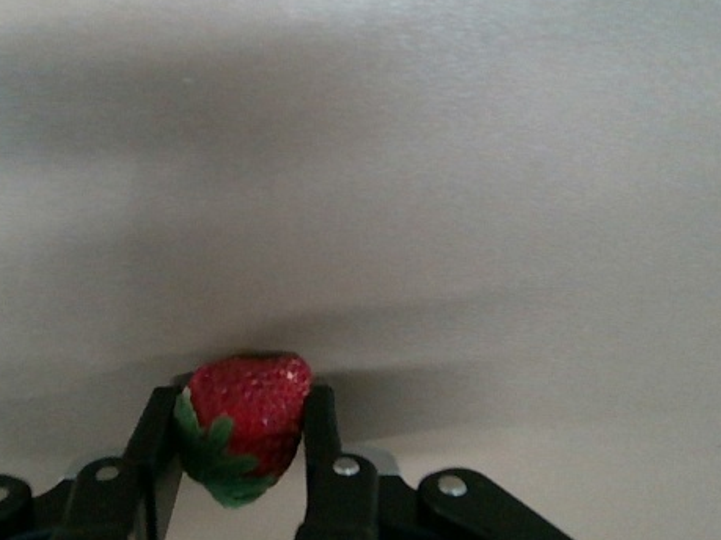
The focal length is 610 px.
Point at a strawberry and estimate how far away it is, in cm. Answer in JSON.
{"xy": [237, 412], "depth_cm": 13.8}
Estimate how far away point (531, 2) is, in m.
0.135
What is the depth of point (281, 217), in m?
0.147
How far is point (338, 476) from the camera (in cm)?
11.4
